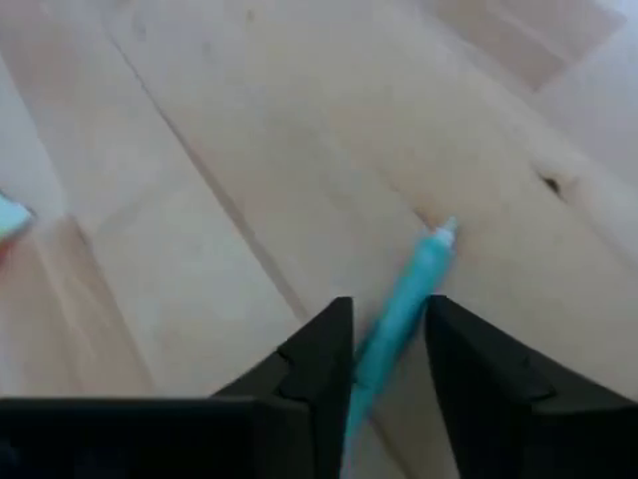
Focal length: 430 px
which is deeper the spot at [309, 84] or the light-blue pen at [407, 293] The spot at [309, 84].
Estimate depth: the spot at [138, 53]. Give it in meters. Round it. 0.13 m.
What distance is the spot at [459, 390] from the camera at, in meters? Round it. 0.08 m.
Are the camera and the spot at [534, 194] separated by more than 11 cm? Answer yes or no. No.
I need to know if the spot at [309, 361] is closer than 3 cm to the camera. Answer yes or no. No.
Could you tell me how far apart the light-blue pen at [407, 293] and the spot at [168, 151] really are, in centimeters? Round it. 7 cm.
